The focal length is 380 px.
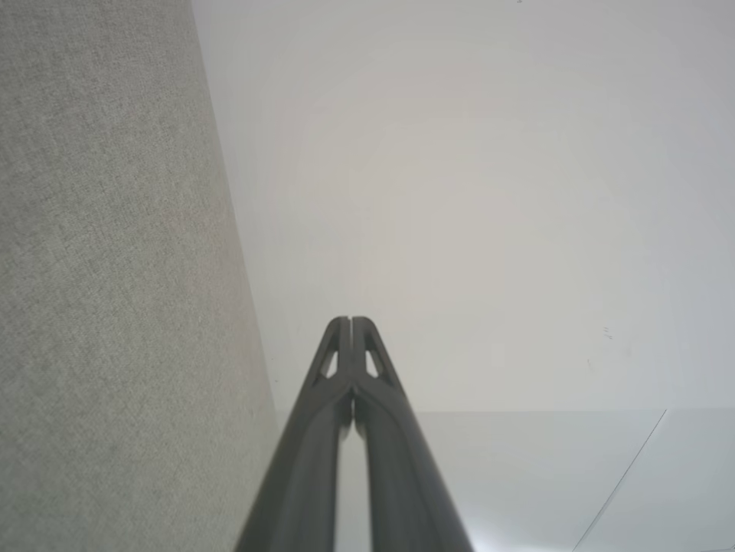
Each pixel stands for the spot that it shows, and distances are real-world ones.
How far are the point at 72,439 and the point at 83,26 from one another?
168mm

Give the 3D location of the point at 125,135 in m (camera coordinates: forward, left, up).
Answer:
(0.170, 0.113, 0.066)

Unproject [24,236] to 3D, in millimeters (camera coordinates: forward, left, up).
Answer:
(121, 117, 13)

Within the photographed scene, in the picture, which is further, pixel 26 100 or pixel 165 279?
pixel 165 279

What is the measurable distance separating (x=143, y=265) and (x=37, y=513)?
4.19 inches

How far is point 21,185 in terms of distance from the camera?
4.70 inches

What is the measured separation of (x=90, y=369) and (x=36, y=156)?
0.280ft

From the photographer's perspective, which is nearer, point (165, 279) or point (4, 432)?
point (4, 432)

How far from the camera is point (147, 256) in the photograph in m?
0.186

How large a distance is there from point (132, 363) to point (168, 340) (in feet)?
0.102

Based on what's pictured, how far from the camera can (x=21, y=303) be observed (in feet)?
0.398

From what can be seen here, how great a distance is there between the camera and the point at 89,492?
0.500ft

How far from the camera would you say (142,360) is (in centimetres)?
18.3

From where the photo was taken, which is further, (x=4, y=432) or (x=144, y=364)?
(x=144, y=364)

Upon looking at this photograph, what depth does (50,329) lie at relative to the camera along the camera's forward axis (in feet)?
0.436

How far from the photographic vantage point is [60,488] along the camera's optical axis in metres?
0.138

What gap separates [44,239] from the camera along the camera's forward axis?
12.9 cm

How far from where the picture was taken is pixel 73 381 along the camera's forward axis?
0.471 feet

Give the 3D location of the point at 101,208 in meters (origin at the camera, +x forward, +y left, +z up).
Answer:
(0.155, 0.114, 0.029)

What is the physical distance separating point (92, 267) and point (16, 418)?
6.0cm

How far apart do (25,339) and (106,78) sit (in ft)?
0.373
